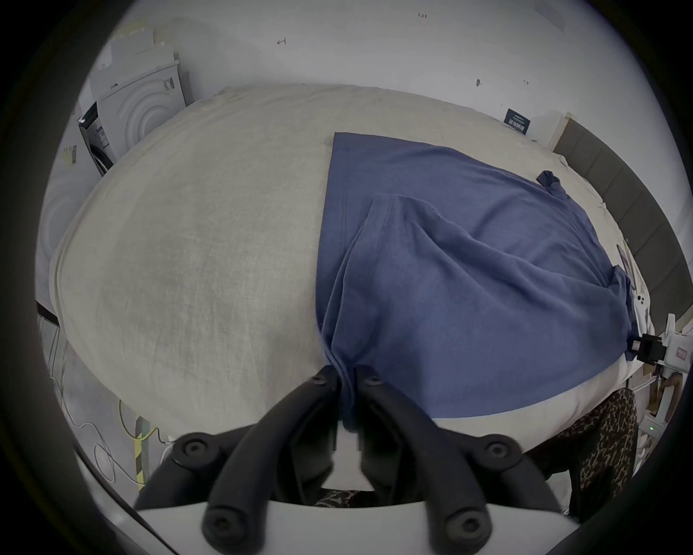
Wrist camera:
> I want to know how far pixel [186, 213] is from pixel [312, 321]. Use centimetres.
18.3 centimeters.
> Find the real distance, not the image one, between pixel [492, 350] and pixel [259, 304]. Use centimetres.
17.0 centimeters.
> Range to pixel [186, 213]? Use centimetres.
16.7 centimeters.
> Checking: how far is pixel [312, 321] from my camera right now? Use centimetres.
12.5 centimeters.
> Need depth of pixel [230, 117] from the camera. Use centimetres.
33.2 centimeters.
